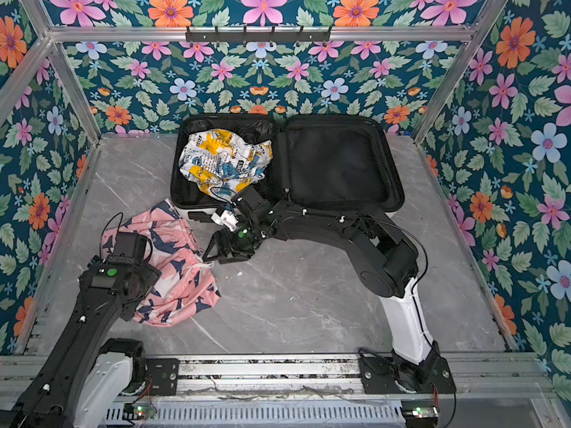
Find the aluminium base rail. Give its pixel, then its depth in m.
(477, 374), 0.764 m
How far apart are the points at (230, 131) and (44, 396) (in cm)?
83.8
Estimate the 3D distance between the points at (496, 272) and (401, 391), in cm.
43.1
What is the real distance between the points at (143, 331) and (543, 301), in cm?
92.8
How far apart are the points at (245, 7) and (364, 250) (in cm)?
69.1
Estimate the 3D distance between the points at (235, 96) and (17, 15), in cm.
63.1
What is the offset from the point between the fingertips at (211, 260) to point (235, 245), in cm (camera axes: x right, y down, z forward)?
6.3, -5.6, -6.2
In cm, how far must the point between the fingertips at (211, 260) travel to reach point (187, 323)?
15.8
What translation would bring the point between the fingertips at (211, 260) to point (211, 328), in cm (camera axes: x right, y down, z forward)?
0.5, 14.6, -6.4
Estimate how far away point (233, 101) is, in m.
1.148
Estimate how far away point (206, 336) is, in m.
0.811
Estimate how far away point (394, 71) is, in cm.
105.3
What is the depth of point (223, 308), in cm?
85.1
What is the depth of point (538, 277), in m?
0.782
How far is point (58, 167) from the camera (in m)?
1.049
